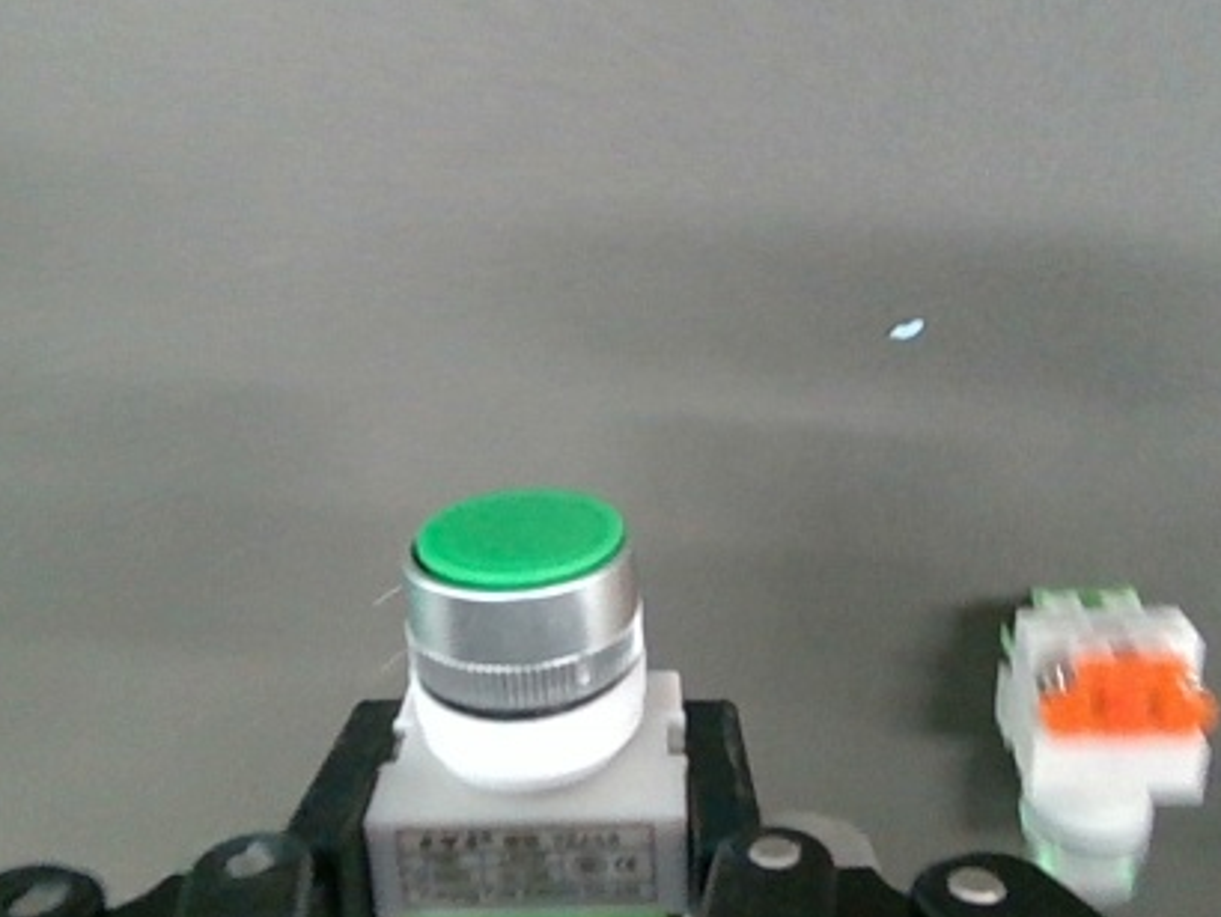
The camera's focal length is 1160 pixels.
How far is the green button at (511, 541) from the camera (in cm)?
13.4
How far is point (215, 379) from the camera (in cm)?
25.2
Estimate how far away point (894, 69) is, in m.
0.23
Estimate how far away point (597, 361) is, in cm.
24.8
